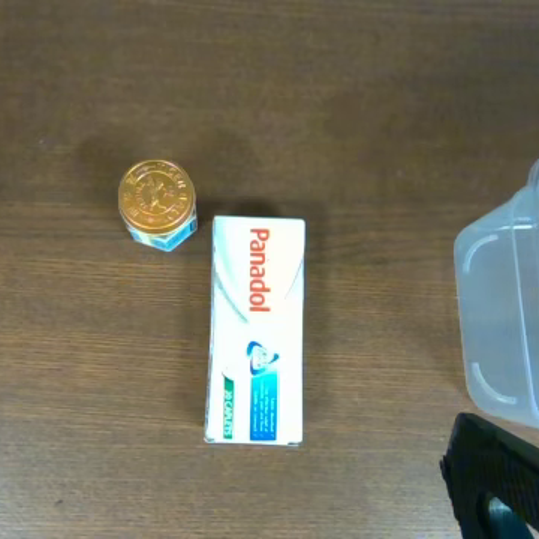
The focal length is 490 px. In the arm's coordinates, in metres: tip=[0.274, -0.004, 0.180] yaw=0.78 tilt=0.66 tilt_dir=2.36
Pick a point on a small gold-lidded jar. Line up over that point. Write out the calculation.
Small gold-lidded jar: pixel (156, 192)
Where the gripper would land: (213, 398)
Offset right in the image ≈ -0.030 m
Offset up in the image ≈ 0.103 m
Image right, in the arm's axes = (cos(yaw), sin(yaw)) = (cos(0.78), sin(0.78)) = (0.711, 0.703)
Image up, in the arm's axes = (-sin(yaw), cos(yaw)) = (-0.703, 0.711)
Move = offset right * image right + offset up * image up = -0.030 * (0.711, 0.703) + 0.103 * (-0.703, 0.711) = (-0.094, 0.052) m
Goal = tip + move = (0.274, -0.004) + (-0.094, 0.052) = (0.180, 0.048) m
Length of the move = sqrt((-0.094)^2 + 0.052^2) = 0.107 m
Lined up to begin with (within 0.02 m)? 0.107 >= 0.02, so no
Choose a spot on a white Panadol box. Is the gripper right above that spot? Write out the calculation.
White Panadol box: pixel (255, 375)
Where the gripper would land: (213, 398)
Offset right in the image ≈ 0.022 m
Offset up in the image ≈ 0.012 m
Image right, in the arm's axes = (cos(yaw), sin(yaw)) = (cos(0.78), sin(0.78)) = (0.711, 0.703)
Image up, in the arm's axes = (-sin(yaw), cos(yaw)) = (-0.703, 0.711)
Move = offset right * image right + offset up * image up = 0.022 * (0.711, 0.703) + 0.012 * (-0.703, 0.711) = (0.007, 0.024) m
Goal = tip + move = (0.274, -0.004) + (0.007, 0.024) = (0.281, 0.020) m
Length of the move = sqrt(0.007^2 + 0.024^2) = 0.025 m
Lined up (within 0.02 m)? 0.025 >= 0.02, so no
